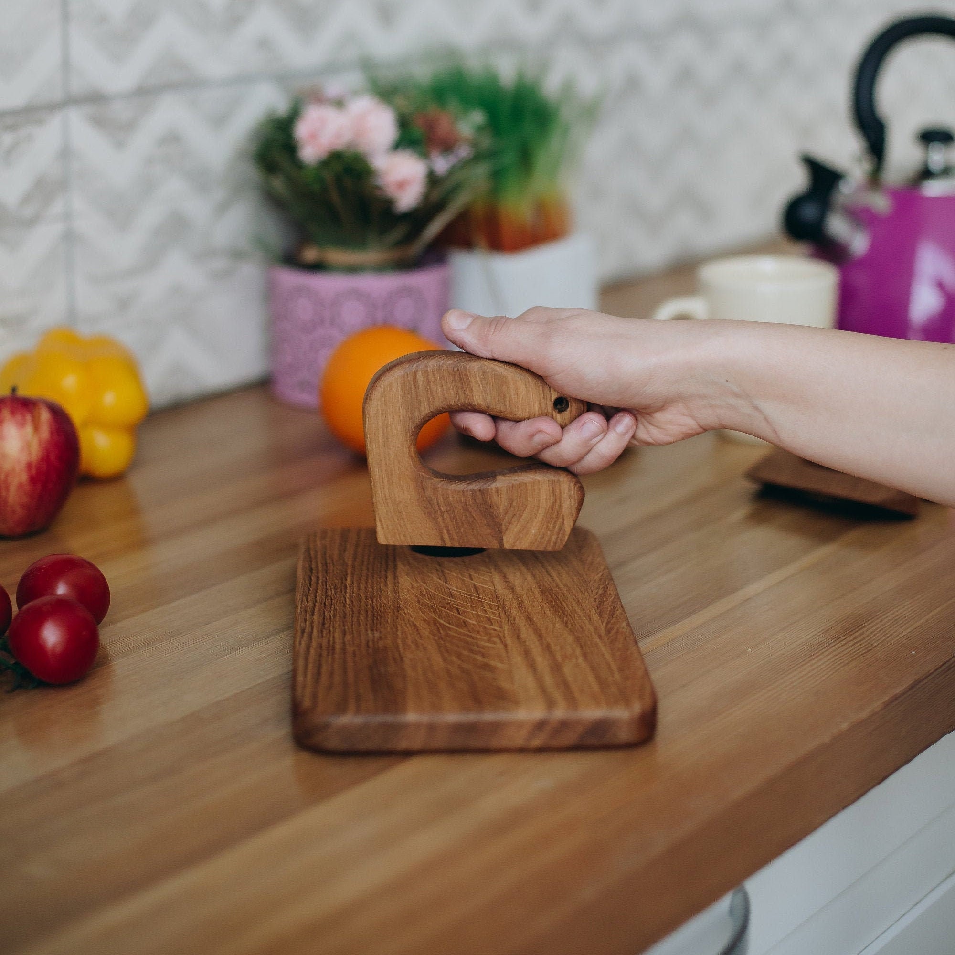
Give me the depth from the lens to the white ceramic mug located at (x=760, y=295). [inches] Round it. The depth is 42in.
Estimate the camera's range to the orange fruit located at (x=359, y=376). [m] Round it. 1.02m from the camera.
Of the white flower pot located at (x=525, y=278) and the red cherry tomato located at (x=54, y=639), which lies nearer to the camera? The nearer one is the red cherry tomato.
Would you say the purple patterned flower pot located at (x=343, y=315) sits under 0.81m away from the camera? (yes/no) no
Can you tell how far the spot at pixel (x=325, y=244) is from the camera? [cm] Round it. Roughly 111cm from the viewpoint.
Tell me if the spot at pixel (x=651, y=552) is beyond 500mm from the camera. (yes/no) yes
